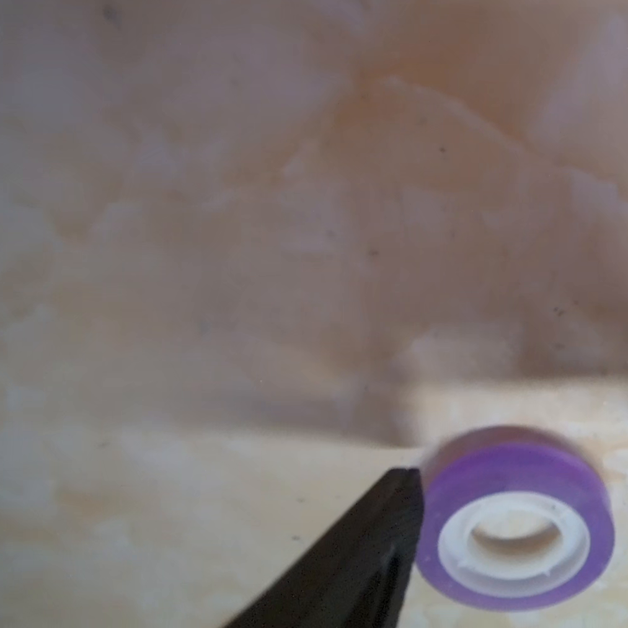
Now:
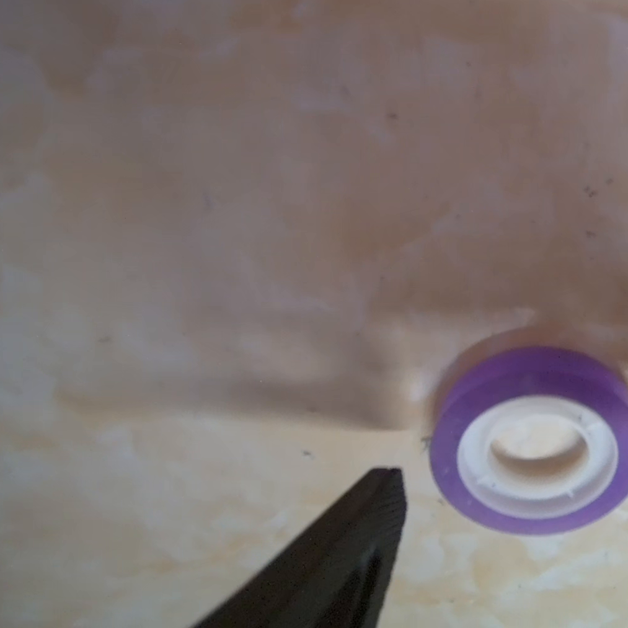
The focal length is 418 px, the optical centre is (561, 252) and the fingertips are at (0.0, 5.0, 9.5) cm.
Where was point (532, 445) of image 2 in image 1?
[511, 527]
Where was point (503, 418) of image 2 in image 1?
[482, 508]
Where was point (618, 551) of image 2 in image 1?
[595, 616]
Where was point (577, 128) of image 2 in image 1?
[545, 260]
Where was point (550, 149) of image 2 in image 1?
[520, 278]
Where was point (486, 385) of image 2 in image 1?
[465, 480]
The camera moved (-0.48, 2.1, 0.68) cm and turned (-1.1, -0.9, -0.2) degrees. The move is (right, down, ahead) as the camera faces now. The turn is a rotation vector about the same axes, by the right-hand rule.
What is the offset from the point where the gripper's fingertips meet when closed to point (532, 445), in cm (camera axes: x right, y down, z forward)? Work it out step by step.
Same point in image 1: (511, 527)
Lens distortion: small, but non-square pixels can throw off triangulation
Depth by eye: about 11.0 cm
Right of the camera: about -0.8 cm
Down from the camera: about 4.8 cm
Offset = (right, down, depth) - fingertips = (-0.8, 4.8, 11.0) - (0.0, 5.0, 9.5) = (-0.8, -0.2, 1.5) cm
Between the fingers? maybe
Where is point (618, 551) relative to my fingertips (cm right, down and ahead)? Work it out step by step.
Same point in image 1: (595, 616)
Lens distortion: small, but non-square pixels can throw off triangulation
Depth by eye: about 13.0 cm
Right of the camera: about 1.8 cm
Down from the camera: about 8.7 cm
Offset = (right, down, depth) - fingertips = (1.8, 8.7, 13.0) - (0.0, 5.0, 9.5) = (1.8, 3.7, 3.5) cm
Between the fingers? no
